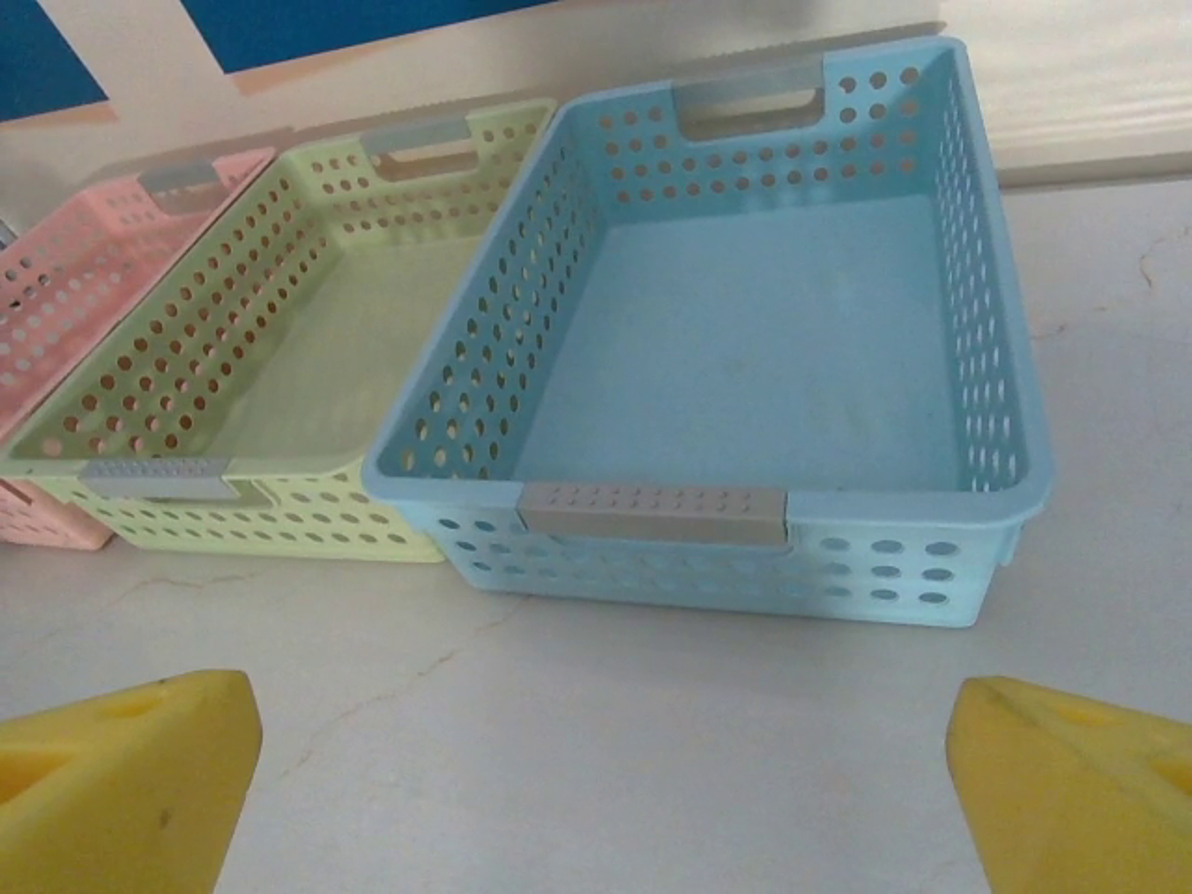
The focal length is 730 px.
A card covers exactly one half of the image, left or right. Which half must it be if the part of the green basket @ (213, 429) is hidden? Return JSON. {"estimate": "left"}
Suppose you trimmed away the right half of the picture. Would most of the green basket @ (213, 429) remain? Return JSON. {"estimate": "yes"}
